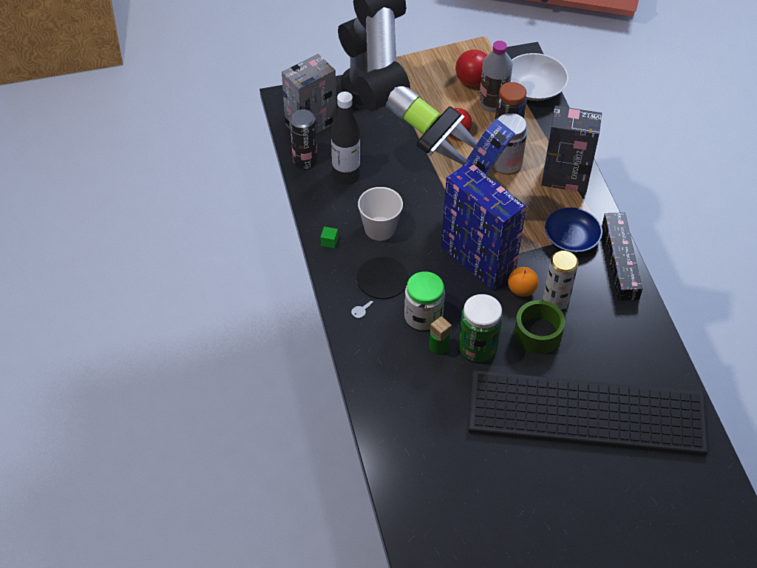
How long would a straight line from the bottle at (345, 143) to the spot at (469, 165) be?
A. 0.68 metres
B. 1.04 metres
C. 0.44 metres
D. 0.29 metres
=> D
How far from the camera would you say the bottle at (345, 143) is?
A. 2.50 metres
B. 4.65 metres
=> A
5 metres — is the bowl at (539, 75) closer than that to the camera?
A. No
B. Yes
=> B
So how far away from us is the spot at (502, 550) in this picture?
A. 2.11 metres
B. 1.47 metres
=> A
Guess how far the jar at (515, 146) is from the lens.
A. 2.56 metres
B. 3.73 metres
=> A
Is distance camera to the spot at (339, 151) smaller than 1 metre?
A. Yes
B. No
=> B
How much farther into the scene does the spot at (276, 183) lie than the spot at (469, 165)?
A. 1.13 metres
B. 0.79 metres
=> A
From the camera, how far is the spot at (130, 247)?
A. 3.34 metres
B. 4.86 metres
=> A
